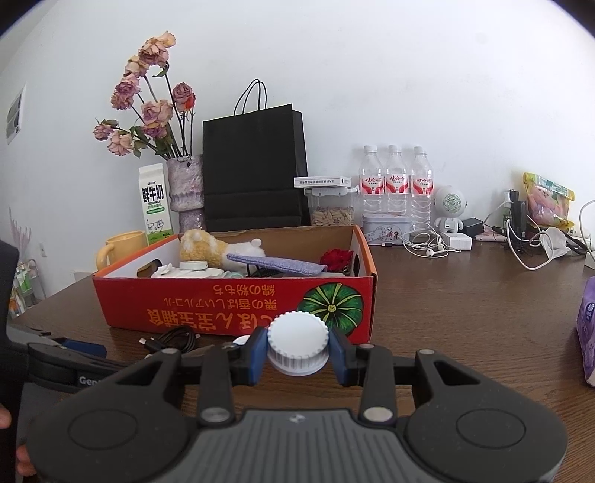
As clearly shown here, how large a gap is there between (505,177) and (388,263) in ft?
1.567

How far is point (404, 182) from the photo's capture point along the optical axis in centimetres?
60.2

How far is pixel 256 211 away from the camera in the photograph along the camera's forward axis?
0.644 m

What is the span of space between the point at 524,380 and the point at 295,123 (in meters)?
0.618

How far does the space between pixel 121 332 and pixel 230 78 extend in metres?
0.718

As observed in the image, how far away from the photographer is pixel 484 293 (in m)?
0.325

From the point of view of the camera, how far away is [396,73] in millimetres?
547

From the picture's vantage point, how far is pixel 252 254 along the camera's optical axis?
0.408 m

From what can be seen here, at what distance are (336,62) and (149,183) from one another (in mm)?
584

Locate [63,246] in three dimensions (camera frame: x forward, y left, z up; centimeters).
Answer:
(104.6, 122.1, 11.4)

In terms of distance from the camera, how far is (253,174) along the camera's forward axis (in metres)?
0.619

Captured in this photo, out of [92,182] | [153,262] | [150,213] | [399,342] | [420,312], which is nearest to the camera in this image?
[399,342]

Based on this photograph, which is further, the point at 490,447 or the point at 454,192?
the point at 454,192

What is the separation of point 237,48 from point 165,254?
0.638 meters

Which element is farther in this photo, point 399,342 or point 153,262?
point 153,262

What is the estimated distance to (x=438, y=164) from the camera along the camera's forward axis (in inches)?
23.86

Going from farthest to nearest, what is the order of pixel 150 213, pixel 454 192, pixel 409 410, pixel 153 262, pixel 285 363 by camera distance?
pixel 150 213
pixel 454 192
pixel 153 262
pixel 409 410
pixel 285 363

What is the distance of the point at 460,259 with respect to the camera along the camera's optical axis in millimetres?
463

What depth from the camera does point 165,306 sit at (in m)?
0.264

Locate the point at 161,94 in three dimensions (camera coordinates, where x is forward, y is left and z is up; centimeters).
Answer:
(69.2, 44.8, 56.8)

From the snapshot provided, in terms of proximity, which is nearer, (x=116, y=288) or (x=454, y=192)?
(x=116, y=288)

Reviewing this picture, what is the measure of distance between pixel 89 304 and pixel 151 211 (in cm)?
35.2

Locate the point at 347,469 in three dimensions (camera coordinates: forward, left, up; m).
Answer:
(0.039, -0.009, -0.036)
